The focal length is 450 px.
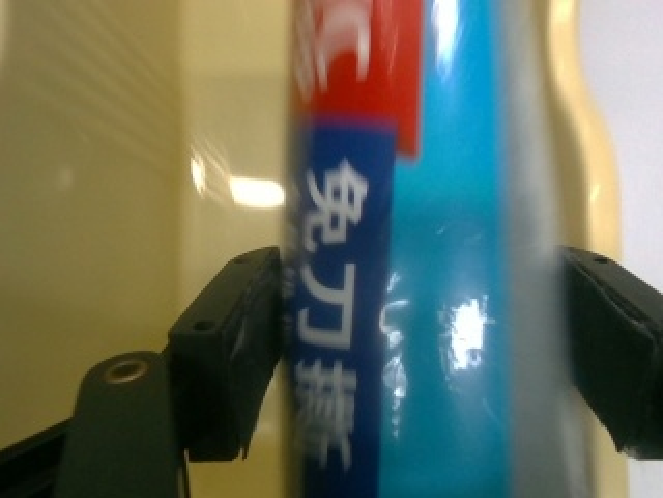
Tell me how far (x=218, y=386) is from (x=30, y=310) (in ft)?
0.342

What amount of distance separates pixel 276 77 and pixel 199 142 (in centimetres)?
5.8

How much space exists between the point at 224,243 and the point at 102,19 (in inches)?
4.80

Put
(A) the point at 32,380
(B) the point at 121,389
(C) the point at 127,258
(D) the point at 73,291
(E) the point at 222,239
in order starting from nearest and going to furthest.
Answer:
1. (B) the point at 121,389
2. (A) the point at 32,380
3. (D) the point at 73,291
4. (C) the point at 127,258
5. (E) the point at 222,239

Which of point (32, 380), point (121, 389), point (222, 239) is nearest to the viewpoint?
point (121, 389)

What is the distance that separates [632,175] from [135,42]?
29.7 centimetres

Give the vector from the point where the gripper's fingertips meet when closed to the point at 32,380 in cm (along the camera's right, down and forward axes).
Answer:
(-11.1, 3.3, 3.3)

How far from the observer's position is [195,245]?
265 mm

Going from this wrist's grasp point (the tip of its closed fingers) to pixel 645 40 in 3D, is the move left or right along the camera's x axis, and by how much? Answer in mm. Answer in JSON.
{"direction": "right", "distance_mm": 189}

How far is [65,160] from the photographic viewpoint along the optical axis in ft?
0.527

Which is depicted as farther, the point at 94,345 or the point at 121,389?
the point at 94,345

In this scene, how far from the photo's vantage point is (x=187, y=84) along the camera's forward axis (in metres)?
0.268

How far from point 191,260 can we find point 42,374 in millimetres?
120

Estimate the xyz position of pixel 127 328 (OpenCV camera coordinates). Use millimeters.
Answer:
(-90, 36, 209)

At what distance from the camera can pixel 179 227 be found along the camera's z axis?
0.263 meters

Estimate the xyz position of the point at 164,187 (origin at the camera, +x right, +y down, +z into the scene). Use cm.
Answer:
(-8.7, -3.2, 24.5)

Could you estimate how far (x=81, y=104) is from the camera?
0.171 m

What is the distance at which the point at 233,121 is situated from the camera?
0.268 metres

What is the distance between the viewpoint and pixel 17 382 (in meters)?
0.139

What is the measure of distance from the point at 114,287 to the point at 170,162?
83 millimetres

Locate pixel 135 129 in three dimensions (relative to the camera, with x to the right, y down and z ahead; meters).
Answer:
(-0.088, -0.054, 0.213)

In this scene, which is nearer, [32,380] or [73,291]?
[32,380]

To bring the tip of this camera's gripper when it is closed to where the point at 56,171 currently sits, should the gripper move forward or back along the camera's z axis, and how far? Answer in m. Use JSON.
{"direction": "forward", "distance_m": 0.045}

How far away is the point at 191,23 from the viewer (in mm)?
268

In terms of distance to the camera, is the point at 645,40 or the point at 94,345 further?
the point at 645,40

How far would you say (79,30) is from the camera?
6.70 inches

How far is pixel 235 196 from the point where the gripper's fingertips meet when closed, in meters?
0.176
